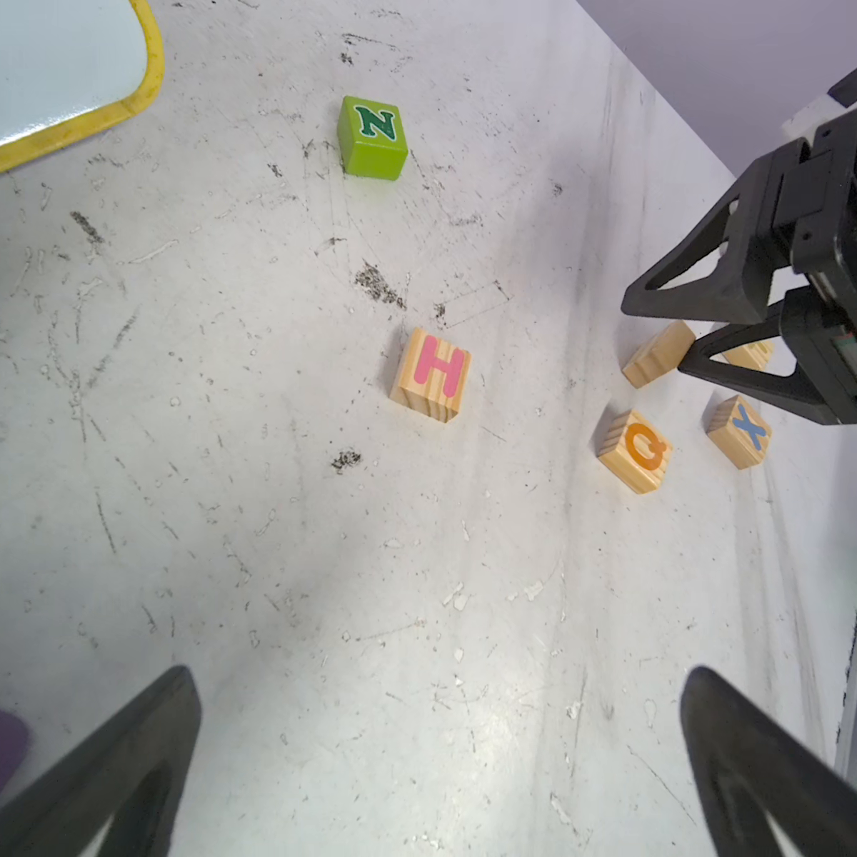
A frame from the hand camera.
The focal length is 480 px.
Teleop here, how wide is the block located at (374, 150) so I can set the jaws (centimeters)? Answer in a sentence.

Width-wise, the block located at (374, 150) comes in at 3.4 cm.

